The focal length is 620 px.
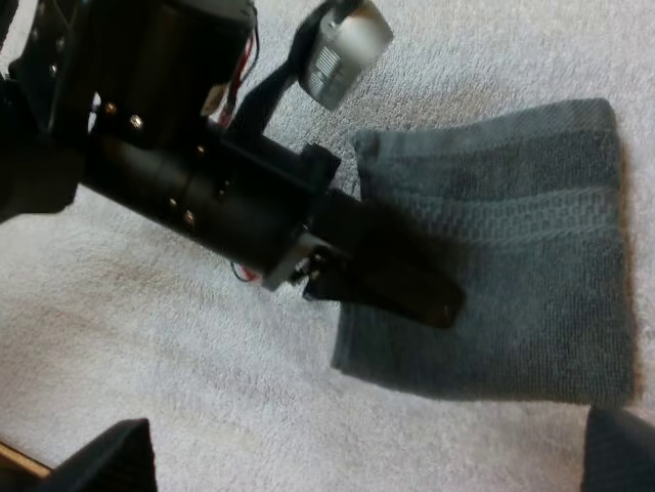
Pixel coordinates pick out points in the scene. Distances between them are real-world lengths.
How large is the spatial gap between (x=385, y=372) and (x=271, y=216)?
13.7 cm

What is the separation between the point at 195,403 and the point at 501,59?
0.987 feet

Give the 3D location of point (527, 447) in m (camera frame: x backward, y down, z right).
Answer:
(-0.324, 0.099, 0.099)

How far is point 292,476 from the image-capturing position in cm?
38.2

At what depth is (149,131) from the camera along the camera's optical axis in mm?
256

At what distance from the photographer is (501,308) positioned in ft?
1.135

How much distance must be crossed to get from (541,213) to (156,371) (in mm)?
287

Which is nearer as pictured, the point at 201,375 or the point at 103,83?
the point at 103,83

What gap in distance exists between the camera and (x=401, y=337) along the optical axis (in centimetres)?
36.4

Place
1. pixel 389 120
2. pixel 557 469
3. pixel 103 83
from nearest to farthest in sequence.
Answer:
pixel 103 83, pixel 557 469, pixel 389 120

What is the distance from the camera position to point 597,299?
324mm

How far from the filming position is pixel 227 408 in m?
0.417

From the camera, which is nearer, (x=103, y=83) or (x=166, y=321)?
(x=103, y=83)

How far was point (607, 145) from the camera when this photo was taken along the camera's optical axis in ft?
1.113

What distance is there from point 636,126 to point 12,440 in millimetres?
501

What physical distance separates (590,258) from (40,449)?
16.61 inches

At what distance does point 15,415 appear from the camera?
0.510 metres

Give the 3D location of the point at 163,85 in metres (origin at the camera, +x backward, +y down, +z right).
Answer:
(-0.240, -0.065, -0.066)

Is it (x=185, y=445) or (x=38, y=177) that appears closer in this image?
(x=38, y=177)

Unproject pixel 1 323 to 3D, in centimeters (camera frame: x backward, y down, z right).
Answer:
(-54.8, 5.9, -29.1)

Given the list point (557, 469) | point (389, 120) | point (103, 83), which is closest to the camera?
point (103, 83)

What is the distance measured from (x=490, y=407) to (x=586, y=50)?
0.211 metres

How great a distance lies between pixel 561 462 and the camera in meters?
0.315
